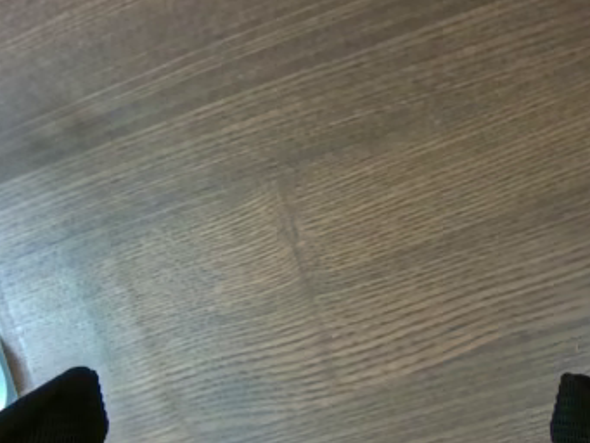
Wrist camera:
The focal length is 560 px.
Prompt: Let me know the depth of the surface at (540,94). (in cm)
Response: 23.4 cm

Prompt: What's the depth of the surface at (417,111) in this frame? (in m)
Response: 0.245 m

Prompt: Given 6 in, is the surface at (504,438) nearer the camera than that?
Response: nope

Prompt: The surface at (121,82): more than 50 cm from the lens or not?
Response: nope

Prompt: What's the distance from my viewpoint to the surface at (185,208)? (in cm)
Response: 26.6 cm

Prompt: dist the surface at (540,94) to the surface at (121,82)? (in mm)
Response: 194 mm

